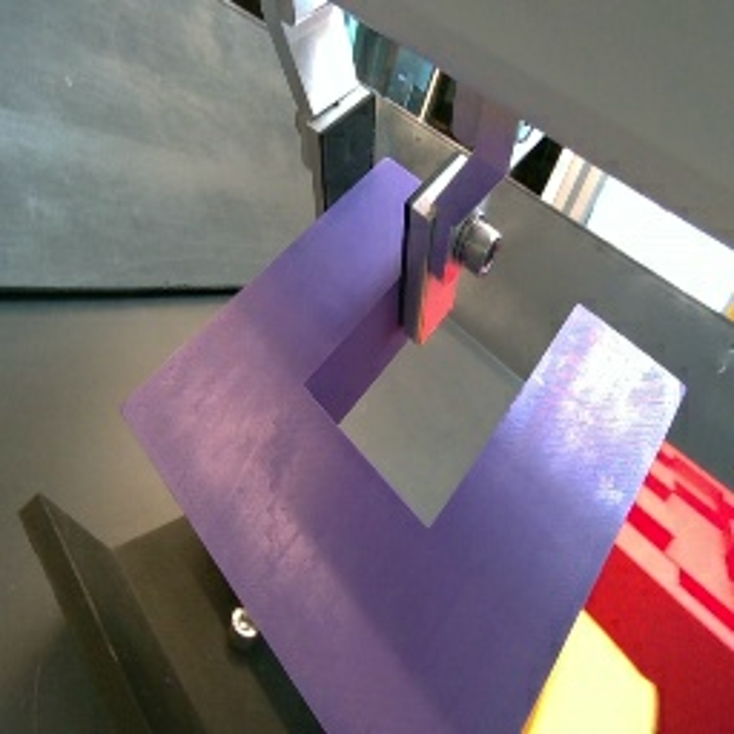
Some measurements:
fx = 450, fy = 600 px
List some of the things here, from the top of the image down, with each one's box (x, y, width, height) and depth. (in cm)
- red plastic block: [419, 261, 43, 83], 13.0 cm
- red plastic block: [588, 444, 146, 290], 21.4 cm
- yellow block: [525, 611, 132, 123], 17.2 cm

